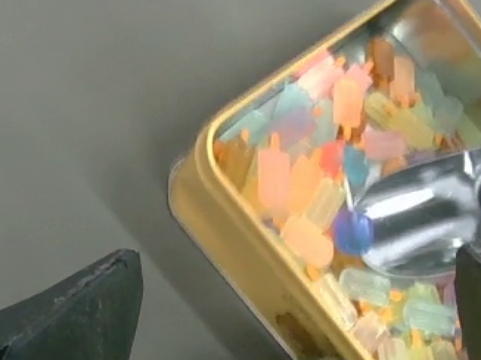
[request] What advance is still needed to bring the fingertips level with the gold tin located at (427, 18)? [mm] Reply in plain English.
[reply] Depth-wise, along the approach, the gold tin located at (427, 18) lies in front of the fingers by 208 mm.
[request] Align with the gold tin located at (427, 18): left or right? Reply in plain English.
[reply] To center on the gold tin located at (427, 18), the arm must translate right.
